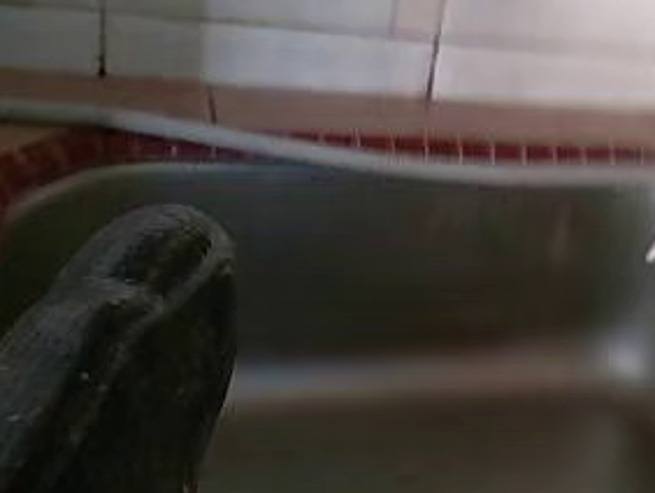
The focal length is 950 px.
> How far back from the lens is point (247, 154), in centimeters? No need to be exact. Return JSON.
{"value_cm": 48}
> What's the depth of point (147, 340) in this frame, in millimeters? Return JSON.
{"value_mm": 77}
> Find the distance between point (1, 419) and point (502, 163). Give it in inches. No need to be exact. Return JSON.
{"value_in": 18}
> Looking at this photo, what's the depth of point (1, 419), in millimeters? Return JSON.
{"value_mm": 66}
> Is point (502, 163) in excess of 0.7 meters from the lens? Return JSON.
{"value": false}
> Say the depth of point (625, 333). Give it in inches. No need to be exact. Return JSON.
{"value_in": 22}
